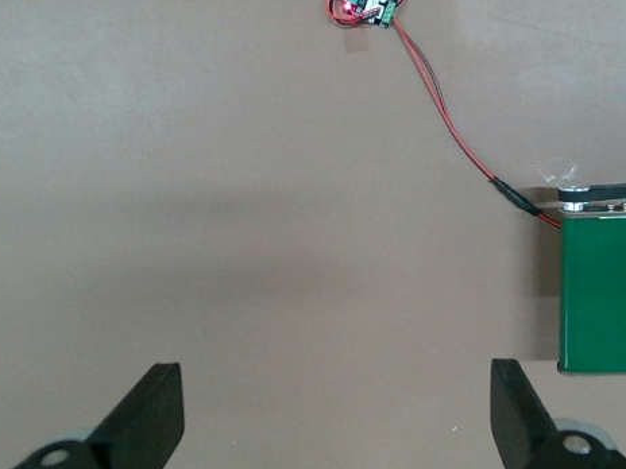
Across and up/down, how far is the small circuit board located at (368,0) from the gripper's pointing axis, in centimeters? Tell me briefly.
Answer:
Go 0.6 centimeters right and 20.4 centimeters up.
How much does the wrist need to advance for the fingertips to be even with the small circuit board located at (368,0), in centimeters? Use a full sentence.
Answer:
Along where the gripper points, the separation between its tips and the small circuit board located at (368,0) is 37.2 centimeters.
